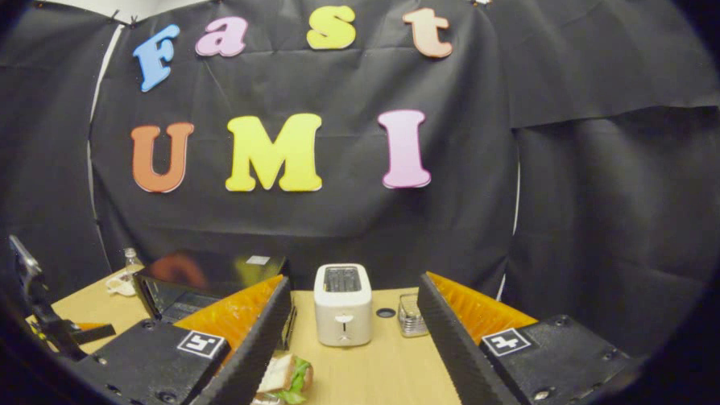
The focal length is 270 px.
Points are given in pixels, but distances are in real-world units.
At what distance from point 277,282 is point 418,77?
939mm

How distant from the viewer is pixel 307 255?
892 millimetres

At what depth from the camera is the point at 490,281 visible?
94.4cm

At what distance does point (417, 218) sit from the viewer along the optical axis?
2.944 feet

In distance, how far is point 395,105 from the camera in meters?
0.85

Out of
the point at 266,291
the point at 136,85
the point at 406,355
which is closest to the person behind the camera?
the point at 266,291

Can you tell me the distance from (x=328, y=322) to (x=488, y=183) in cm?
76.5

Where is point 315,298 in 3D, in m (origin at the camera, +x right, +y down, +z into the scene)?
(-0.089, 0.228, 0.502)

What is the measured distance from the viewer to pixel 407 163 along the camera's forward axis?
86.0 cm

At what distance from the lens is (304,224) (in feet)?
2.88

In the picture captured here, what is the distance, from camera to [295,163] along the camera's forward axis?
2.806ft

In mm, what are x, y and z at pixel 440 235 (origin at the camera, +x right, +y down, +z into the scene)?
(295, 140, 909)

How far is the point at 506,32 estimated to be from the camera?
28.59 inches

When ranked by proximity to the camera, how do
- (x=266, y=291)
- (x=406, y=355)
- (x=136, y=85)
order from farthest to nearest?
1. (x=136, y=85)
2. (x=406, y=355)
3. (x=266, y=291)

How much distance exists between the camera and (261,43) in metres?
0.77

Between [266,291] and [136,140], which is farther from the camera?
[136,140]

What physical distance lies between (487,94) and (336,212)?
77.9 cm

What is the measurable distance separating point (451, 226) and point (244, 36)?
46.03 inches

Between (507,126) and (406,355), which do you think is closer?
(406,355)

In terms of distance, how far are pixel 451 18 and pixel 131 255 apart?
1.51 m

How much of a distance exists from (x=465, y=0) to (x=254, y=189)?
1.35 metres

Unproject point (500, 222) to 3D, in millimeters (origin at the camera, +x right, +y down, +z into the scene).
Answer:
(550, 101, 908)
